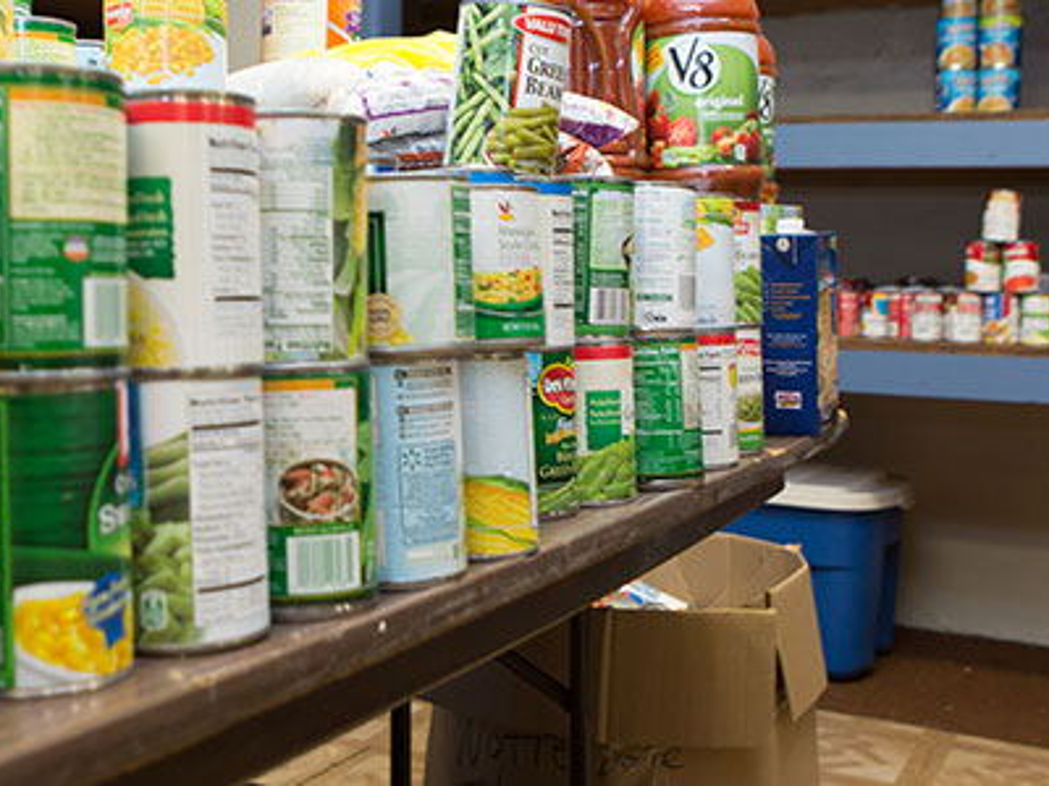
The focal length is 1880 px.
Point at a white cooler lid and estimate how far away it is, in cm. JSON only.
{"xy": [843, 491], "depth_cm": 368.2}
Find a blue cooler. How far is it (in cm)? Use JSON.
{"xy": [843, 554], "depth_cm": 367.0}
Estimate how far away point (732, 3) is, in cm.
200.9
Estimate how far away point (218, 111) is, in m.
1.163
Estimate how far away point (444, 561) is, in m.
1.323
